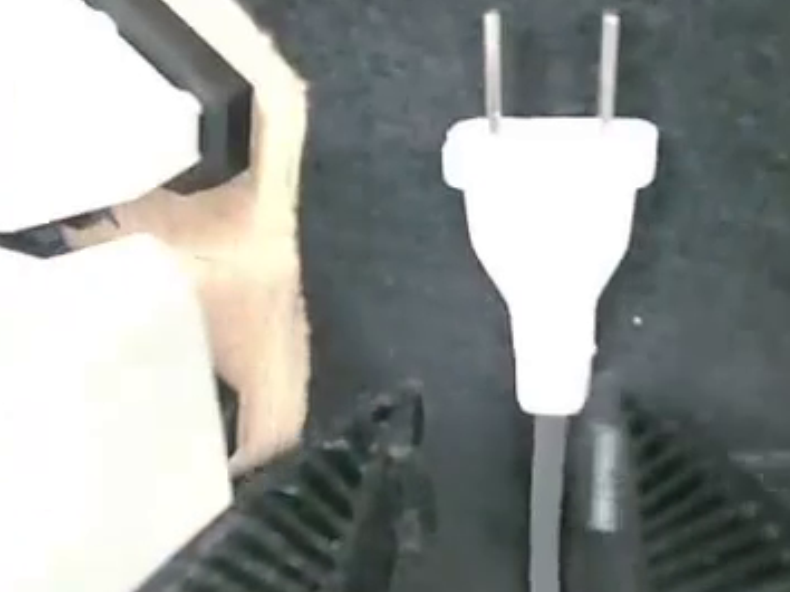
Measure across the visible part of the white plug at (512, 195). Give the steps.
Actual size ~ 2.4 cm
Endpoints: (445, 175), (630, 231)
Apparent size = sqrt((630 - 445)**2 + (231 - 175)**2) = 193 px
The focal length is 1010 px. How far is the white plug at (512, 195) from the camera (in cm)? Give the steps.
Distance from the camera = focal length * actual size / apparent size = 1010 * 2.4 / 193 = 12.6 cm
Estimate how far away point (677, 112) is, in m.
0.121
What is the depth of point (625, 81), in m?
0.121
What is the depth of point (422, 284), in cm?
14.0
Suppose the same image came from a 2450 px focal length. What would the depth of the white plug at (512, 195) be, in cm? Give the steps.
Distance from the camera = focal length * actual size / apparent size = 2450 * 2.4 / 193 = 30.5 cm
